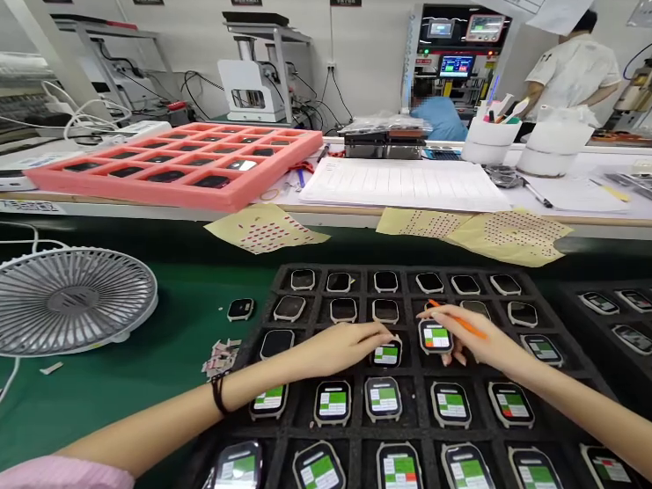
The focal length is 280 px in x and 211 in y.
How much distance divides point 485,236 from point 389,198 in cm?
16.1

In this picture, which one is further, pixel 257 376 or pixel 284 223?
pixel 284 223

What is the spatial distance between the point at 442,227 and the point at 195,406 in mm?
367

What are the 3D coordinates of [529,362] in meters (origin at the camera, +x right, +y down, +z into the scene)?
(0.202, 0.155, 0.270)

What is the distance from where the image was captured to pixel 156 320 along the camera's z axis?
0.531 metres

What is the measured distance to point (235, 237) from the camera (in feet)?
1.558

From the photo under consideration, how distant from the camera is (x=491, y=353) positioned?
0.281 metres

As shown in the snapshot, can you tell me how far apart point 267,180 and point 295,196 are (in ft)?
0.200

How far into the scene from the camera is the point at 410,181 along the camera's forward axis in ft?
1.407

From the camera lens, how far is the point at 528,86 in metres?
1.590

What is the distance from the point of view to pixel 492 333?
295 mm

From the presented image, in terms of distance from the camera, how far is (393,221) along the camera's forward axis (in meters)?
0.383

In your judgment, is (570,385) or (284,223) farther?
(284,223)

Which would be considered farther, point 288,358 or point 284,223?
point 284,223

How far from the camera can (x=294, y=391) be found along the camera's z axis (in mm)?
347

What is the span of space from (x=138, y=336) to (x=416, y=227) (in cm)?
48.4

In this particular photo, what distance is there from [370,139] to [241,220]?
32.1cm

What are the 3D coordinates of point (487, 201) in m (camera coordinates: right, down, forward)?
(0.230, -0.081, 0.367)

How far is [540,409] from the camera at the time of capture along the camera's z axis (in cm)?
30.4

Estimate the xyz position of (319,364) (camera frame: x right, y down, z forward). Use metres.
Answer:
(-0.004, 0.154, 0.298)

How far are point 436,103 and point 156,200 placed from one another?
2200 mm
